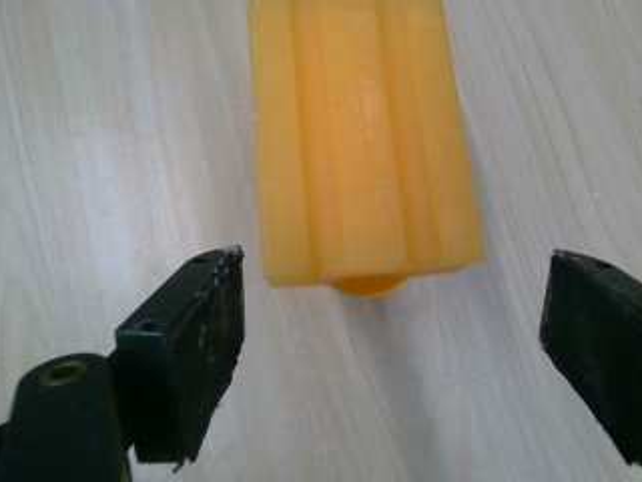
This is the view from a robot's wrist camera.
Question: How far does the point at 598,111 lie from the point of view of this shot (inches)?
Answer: About 10 inches.

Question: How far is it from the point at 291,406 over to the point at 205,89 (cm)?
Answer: About 17 centimeters.

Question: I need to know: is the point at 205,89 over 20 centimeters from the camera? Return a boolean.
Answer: True

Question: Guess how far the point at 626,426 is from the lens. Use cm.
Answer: About 7 centimeters.

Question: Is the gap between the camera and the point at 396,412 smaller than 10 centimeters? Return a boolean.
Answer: False

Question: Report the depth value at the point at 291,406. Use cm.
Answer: About 21 centimeters.

